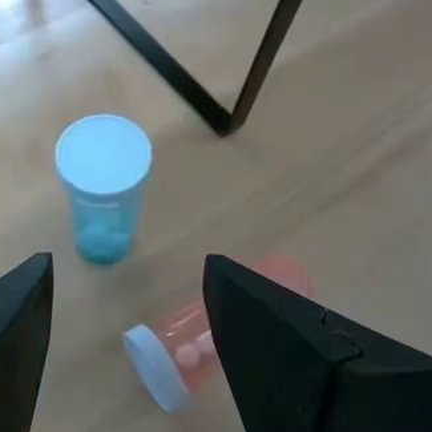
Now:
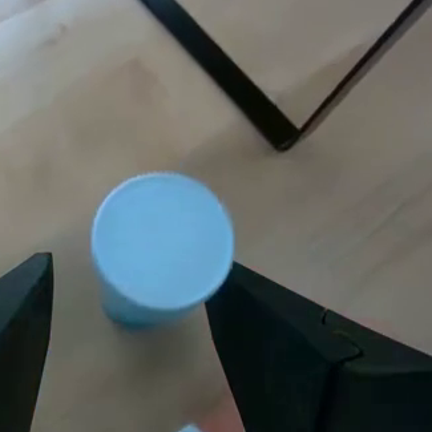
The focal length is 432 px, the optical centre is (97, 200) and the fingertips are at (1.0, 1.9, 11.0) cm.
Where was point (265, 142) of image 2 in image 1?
[210, 130]
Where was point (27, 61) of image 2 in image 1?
[24, 71]
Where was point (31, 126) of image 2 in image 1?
[24, 118]
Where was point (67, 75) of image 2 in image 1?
[55, 80]
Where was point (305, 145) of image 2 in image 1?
[240, 132]
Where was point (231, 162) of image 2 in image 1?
[183, 146]
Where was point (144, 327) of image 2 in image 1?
[109, 265]
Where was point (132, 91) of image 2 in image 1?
[105, 92]
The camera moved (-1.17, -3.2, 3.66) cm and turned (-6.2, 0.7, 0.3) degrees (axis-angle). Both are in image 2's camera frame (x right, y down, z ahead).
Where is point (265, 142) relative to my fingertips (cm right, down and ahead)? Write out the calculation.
Match in image 1: (210, 130)
Lens distortion: small
With the camera's turn undone = (210, 130) rotated by (6.2, -0.7, -0.3) degrees = (207, 81)
Shift in y = 81 − 142 = -61 px
Pixels from centre = 81 − 200 = -119 px
Depth = (focal length × move down − pixels from centre × move ahead) ÷ shift = (432 × (-3.2) − (-119) × 3.66) ÷ (-61) = (-1382.4 − (-435.54)) ÷ (-61) = -946.86 ÷ (-61) = 15.5 cm
Right of the camera = (x − centre x) × depth ÷ focal length = (265 − 97) × 15.5 ÷ 432 = 6.0 cm
Down from the camera = (y − centre y) × depth ÷ focal length = (142 − 200) × 15.5 ÷ 432 = -2.1 cm
Offset = (right, down, depth) − fingertips = (6.0, -2.1, 15.5) − (1.0, 1.9, 11.0) = (5.0, -4.0, 4.5) cm
Between the fingers? no
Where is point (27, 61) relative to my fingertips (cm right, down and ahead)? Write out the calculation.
Match in image 1: (24, 71)
Lens distortion: small
With the camera's turn undone = (24, 71) rotated by (6.2, -0.7, -0.3) degrees = (15, 18)
Shift in y = 18 − 61 = -43 px
Pixels from centre = 18 − 200 = -182 px
Depth = (focal length × move down − pixels from centre × move ahead) ÷ shift = (432 × (-3.2) − (-182) × 3.66) ÷ (-43) = (-1382.4 − (-666.12)) ÷ (-43) = -716.28 ÷ (-43) = 16.7 cm
Right of the camera = (x − centre x) × depth ÷ focal length = (27 − 97) × 16.7 ÷ 432 = -2.7 cm
Down from the camera = (y − centre y) × depth ÷ focal length = (61 − 200) × 16.7 ÷ 432 = -5.4 cm
Offset = (right, down, depth) − fingertips = (-2.7, -5.4, 16.7) − (1.0, 1.9, 11.0) = (-3.7, -7.3, 5.7) cm
Between the fingers? no
